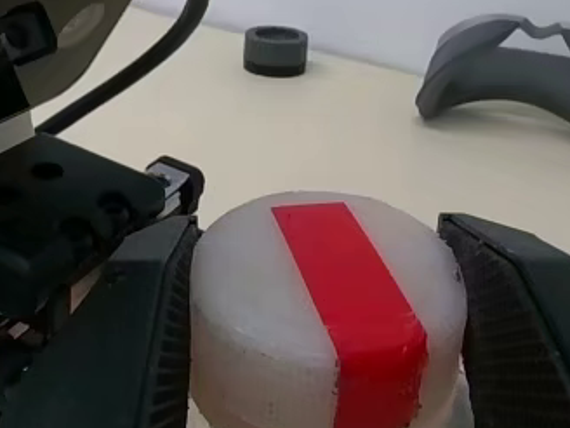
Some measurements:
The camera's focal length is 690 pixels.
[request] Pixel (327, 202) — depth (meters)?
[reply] About 0.108m from the camera.
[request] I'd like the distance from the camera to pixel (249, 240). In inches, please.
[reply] It's about 3.9in away.
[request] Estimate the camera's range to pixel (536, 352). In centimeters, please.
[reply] About 7.2cm from the camera.
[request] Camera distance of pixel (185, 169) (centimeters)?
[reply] Its depth is about 16.4cm.
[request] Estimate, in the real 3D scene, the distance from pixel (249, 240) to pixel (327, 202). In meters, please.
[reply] My estimate is 0.016m.
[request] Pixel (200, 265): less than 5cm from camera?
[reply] no
